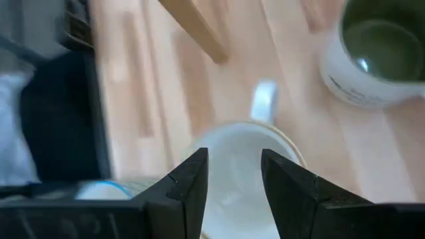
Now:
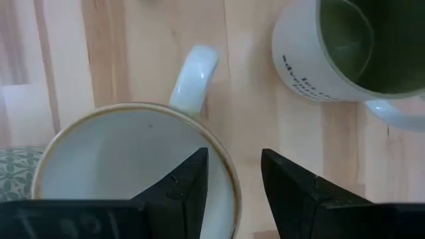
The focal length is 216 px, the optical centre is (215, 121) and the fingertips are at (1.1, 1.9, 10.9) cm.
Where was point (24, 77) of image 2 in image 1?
[151, 132]
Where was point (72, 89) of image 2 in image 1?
[178, 136]
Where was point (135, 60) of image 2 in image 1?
[218, 107]
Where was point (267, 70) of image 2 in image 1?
[321, 91]
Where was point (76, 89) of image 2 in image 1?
[181, 136]
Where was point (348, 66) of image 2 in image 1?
[401, 71]
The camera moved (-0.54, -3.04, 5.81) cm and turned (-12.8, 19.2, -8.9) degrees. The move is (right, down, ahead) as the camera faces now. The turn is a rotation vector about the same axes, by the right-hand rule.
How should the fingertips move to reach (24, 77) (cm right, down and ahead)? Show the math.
In image 1: (151, 132)
Lens distortion: small, but the parallax is too slight for a reliable depth
Estimated depth ~ 20.8 cm
Right of the camera ~ -18.6 cm
Down from the camera ~ -4.3 cm
Offset = (right, down, depth) - fingertips = (-18.6, -4.3, 20.8) - (1.1, 1.9, 10.9) = (-19.7, -6.2, 9.9) cm
Would closing now pinch that exact spot? no
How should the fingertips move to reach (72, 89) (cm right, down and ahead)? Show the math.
In image 1: (178, 136)
Lens distortion: small, but the parallax is too slight for a reliable depth
Estimated depth ~ 21.0 cm
Right of the camera ~ -14.1 cm
Down from the camera ~ -3.1 cm
Offset = (right, down, depth) - fingertips = (-14.1, -3.1, 21.0) - (1.1, 1.9, 10.9) = (-15.2, -5.0, 10.1) cm
Would closing now pinch that exact spot? no
